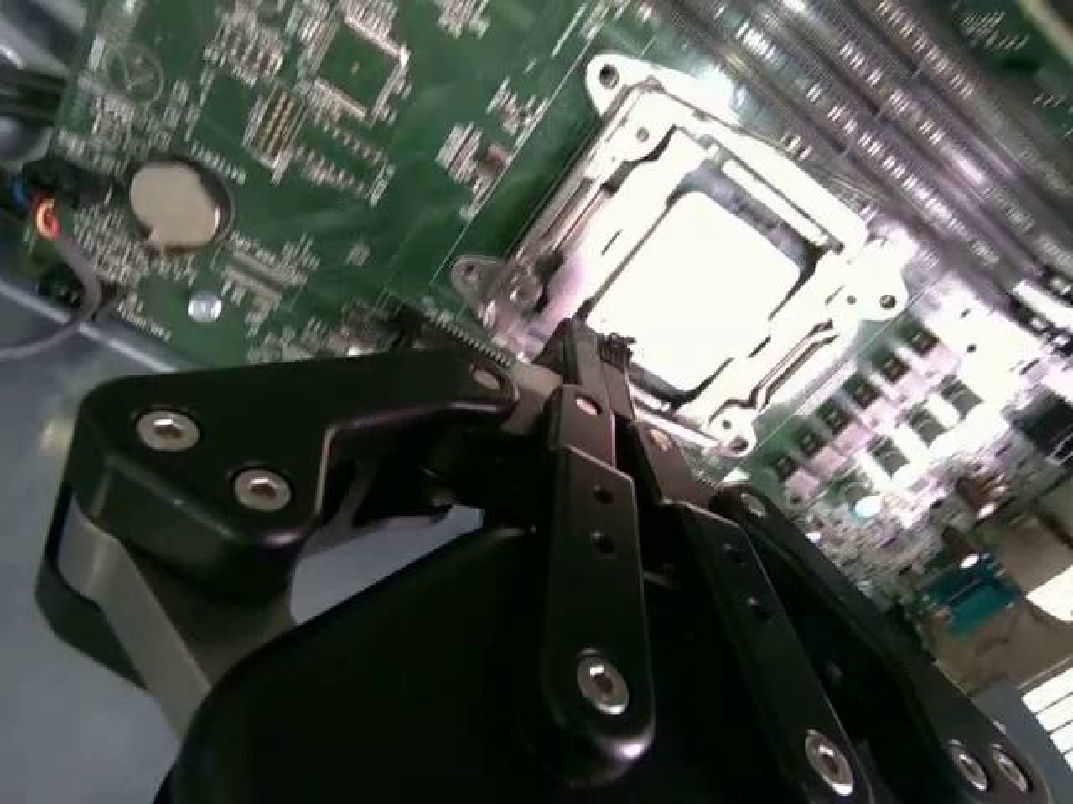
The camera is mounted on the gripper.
Do you know how wide the round coin battery is in inches? Leave out the unit.
0.8
depth from camera for the thin silvery cpu cover
(in inches) Leave out the unit.
6.2
